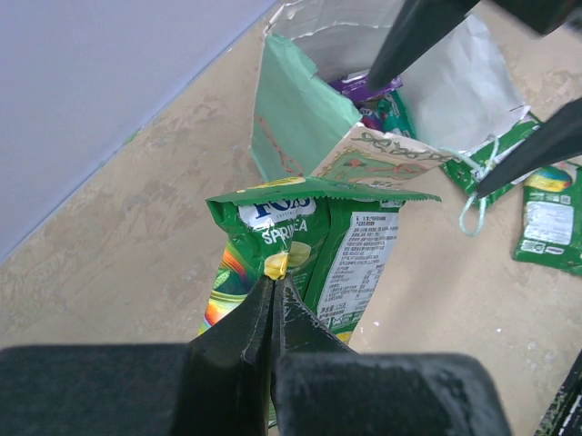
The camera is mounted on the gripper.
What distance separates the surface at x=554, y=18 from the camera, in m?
0.164 m

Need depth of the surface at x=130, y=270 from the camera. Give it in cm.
50.7 cm

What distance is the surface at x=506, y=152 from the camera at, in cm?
52.0 cm

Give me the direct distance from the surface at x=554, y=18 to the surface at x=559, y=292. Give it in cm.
45.1 cm

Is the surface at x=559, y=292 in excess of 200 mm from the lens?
Yes

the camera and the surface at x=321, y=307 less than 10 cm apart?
No

